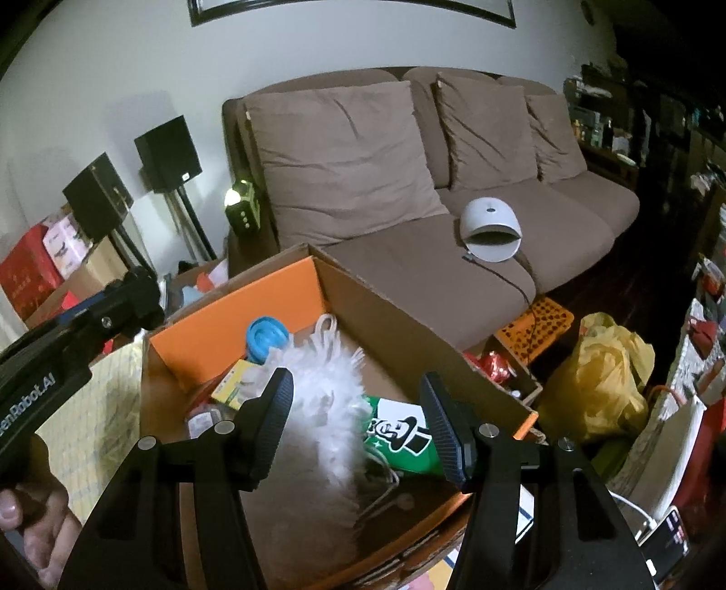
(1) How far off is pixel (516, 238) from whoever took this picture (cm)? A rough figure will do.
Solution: 61 cm.
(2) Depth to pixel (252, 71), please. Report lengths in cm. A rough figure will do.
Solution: 70 cm.
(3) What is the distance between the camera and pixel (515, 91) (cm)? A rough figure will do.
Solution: 82 cm.
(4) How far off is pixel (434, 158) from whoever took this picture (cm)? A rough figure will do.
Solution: 89 cm.
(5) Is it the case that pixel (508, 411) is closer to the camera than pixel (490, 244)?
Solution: Yes.
